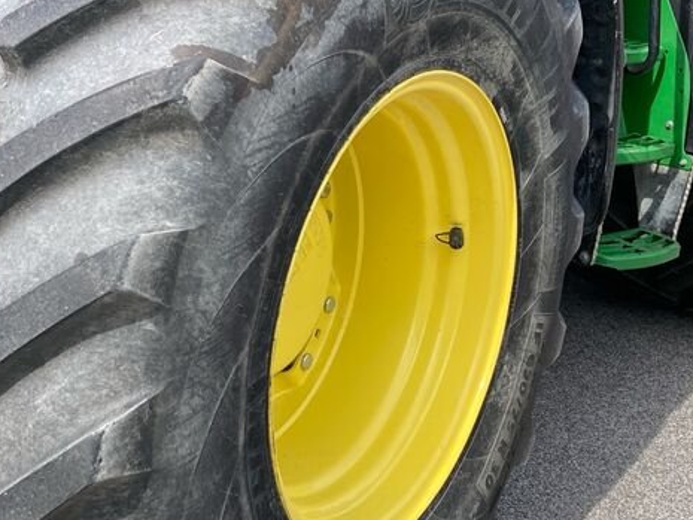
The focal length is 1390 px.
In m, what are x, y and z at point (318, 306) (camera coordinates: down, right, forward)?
(0.07, -0.05, 2.20)

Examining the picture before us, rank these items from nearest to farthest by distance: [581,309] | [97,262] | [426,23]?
[97,262] < [426,23] < [581,309]

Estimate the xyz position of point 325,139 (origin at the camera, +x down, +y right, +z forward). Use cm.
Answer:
(-14, -3, 165)

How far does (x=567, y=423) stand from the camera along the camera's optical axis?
122 inches

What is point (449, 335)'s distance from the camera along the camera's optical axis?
231 centimetres

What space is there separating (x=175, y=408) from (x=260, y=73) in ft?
1.26

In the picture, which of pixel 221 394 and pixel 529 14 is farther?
pixel 529 14

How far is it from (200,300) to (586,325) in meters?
2.29

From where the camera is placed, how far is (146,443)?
1.51 m

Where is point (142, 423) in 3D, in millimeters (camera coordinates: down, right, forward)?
(178, -221, 1502)

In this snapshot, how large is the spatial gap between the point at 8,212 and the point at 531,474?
5.44ft

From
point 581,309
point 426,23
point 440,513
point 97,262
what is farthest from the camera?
point 581,309

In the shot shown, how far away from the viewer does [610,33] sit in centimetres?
243

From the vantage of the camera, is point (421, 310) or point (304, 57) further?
point (421, 310)

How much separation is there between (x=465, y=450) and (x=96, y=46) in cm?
105

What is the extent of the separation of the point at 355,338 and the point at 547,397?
1.02 m

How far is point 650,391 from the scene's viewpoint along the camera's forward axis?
3324 millimetres

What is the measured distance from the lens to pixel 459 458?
88.9 inches

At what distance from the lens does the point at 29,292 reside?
1.45 m

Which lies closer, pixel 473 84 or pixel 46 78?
pixel 46 78

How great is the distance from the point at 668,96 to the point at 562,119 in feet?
2.84

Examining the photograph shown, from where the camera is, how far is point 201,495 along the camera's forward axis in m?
1.60

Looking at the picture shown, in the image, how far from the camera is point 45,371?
1.48m
